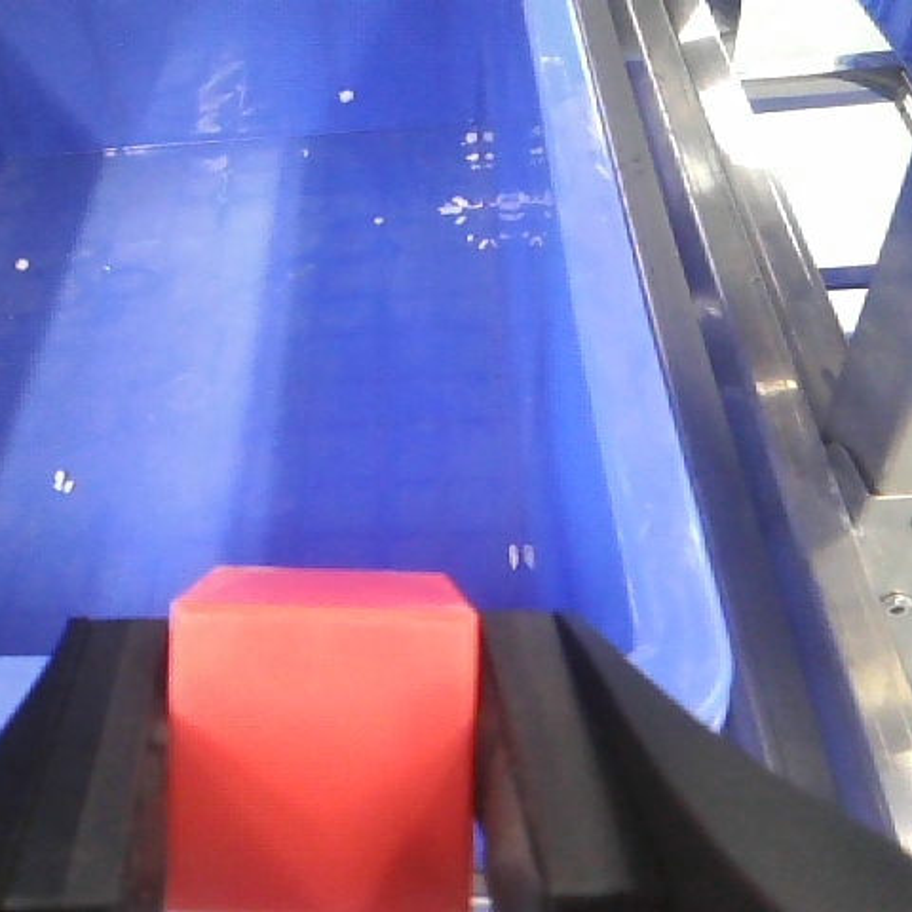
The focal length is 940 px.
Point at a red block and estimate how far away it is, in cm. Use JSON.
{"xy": [322, 684], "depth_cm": 9.8}
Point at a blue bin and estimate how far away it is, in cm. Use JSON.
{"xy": [111, 299], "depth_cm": 52.1}
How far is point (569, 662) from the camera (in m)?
0.101
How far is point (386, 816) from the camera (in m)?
0.100
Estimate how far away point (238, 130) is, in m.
0.599
